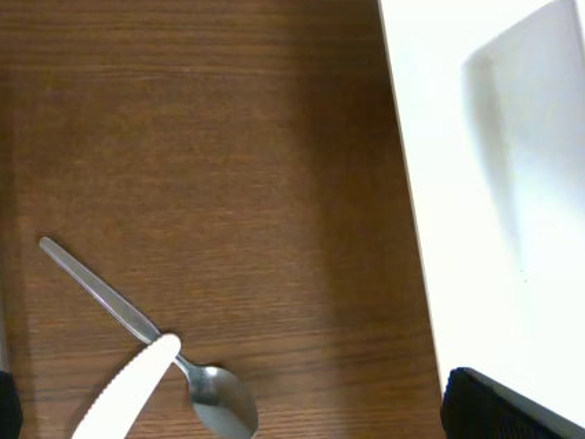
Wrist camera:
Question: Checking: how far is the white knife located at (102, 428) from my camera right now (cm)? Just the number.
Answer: 21.7

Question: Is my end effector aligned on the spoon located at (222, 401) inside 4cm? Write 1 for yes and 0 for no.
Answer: 0

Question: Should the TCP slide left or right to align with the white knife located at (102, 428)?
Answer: left

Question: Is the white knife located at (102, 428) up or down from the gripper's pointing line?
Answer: down

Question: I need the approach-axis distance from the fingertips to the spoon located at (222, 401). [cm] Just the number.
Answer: 8.6

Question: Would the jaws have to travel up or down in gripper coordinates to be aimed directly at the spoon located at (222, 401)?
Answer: down

